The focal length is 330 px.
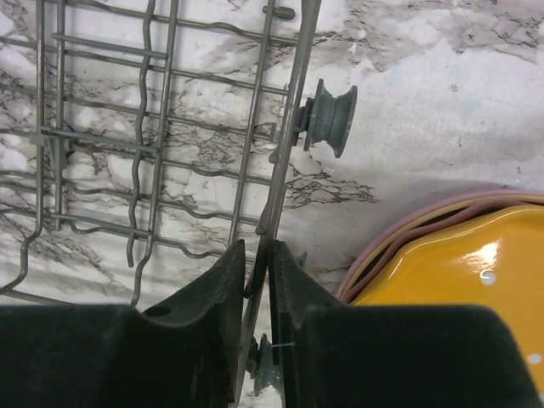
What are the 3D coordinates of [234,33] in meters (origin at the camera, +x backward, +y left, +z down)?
(-0.201, 0.025, -0.105)

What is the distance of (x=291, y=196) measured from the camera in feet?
0.737

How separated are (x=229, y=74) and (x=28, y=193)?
171 mm

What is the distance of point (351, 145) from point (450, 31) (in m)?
0.086

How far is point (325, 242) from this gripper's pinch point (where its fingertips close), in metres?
0.092

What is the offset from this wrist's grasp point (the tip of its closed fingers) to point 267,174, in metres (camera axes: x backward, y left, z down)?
(-0.072, -0.001, -0.041)

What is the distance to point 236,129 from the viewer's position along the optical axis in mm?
216

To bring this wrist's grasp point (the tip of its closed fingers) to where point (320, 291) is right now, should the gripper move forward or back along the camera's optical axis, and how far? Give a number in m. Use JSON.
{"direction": "back", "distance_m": 0.061}

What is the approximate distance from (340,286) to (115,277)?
16.8 centimetres

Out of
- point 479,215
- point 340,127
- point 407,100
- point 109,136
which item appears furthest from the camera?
point 109,136

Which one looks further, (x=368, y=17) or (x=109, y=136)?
(x=109, y=136)

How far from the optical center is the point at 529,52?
0.192m

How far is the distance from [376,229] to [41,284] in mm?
259

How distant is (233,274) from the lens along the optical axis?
0.104 metres

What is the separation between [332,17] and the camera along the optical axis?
19.5 centimetres

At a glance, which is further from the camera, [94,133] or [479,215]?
[94,133]

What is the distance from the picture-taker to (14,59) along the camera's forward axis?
0.217 m

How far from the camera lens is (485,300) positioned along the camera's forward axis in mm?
179

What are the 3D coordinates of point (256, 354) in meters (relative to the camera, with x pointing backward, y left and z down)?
(-0.159, 0.009, 0.071)

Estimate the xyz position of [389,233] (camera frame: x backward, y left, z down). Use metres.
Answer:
(-0.217, -0.075, 0.018)

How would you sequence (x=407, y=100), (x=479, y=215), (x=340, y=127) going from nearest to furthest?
(x=340, y=127) → (x=479, y=215) → (x=407, y=100)

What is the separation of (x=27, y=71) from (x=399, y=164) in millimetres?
252

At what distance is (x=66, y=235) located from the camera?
246mm

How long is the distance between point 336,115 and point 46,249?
0.242m

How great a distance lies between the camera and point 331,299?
0.083 m

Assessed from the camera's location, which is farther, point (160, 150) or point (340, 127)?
point (160, 150)

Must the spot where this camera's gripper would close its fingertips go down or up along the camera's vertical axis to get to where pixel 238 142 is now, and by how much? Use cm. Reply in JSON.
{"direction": "up", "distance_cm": 6.1}
